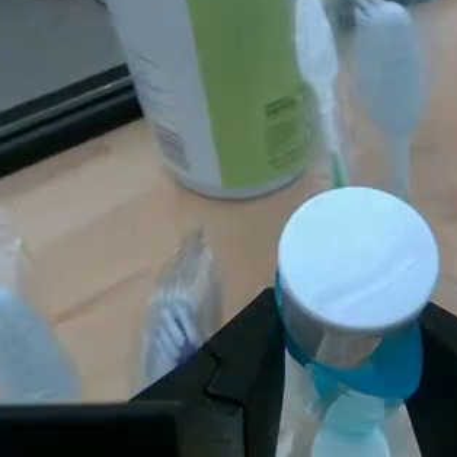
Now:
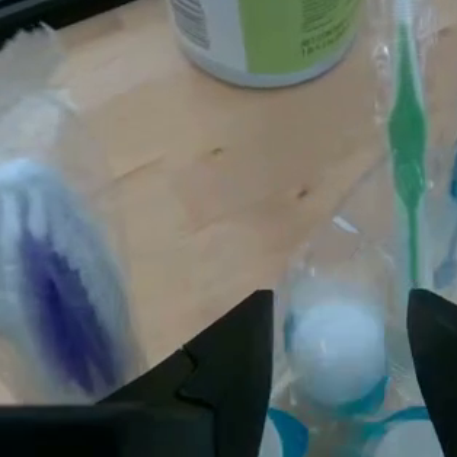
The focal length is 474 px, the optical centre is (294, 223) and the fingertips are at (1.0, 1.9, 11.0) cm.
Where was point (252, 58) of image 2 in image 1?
[226, 177]
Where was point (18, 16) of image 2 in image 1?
[22, 147]
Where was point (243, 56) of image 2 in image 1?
[219, 175]
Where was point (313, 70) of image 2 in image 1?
[279, 182]
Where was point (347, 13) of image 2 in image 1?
[304, 138]
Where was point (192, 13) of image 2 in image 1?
[174, 143]
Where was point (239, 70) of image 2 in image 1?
[215, 186]
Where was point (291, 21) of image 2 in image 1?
[258, 146]
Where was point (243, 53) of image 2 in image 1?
[218, 173]
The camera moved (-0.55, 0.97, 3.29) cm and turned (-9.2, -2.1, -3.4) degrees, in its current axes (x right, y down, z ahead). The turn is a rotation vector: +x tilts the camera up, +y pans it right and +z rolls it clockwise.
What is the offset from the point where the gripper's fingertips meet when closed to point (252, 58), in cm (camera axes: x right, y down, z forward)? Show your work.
Match in image 1: (226, 177)
Lens distortion: small
With the camera's turn undone = (226, 177) rotated by (9.2, 2.1, 3.4) degrees = (247, 95)
Shift in y = 95 − 58 = 37 px
Pixels from centre = 95 − 223 = -128 px
Depth = (focal length × move down − pixels from centre × move ahead) ÷ shift = (474 × 0.97 − (-128) × 3.29) ÷ 37 = (459.78 − (-421.12)) ÷ 37 = 880.9 ÷ 37 = 23.8 cm
Right of the camera = (x − centre x) × depth ÷ focal length = (252 − 294) × 23.8 ÷ 474 = -2.1 cm
Down from the camera = (y − centre y) × depth ÷ focal length = (58 − 223) × 23.8 ÷ 474 = -8.3 cm
From the fingertips = (right, down, depth) − fingertips = (-2.1, -8.3, 23.8) − (1.0, 1.9, 11.0) = (-3.1, -10.2, 12.8) cm
Would the fingertips close on that exact spot? no
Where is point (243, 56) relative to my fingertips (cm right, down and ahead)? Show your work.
Match in image 1: (219, 175)
Lens distortion: small
With the camera's turn undone = (219, 175) rotated by (9.2, 2.1, 3.4) degrees = (240, 93)
Shift in y = 93 − 56 = 37 px
Pixels from centre = 93 − 223 = -130 px
Depth = (focal length × move down − pixels from centre × move ahead) ÷ shift = (474 × 0.97 − (-130) × 3.29) ÷ 37 = (459.78 − (-427.7)) ÷ 37 = 887.48 ÷ 37 = 24.0 cm
Right of the camera = (x − centre x) × depth ÷ focal length = (243 − 294) × 24.0 ÷ 474 = -2.6 cm
Down from the camera = (y − centre y) × depth ÷ focal length = (56 − 223) × 24.0 ÷ 474 = -8.5 cm
From the fingertips = (right, down, depth) − fingertips = (-2.6, -8.5, 24.0) − (1.0, 1.9, 11.0) = (-3.6, -10.4, 13.0) cm
Would the fingertips close on that exact spot? no
